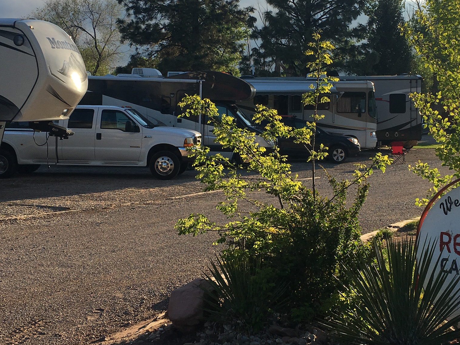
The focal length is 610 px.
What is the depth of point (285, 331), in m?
4.473
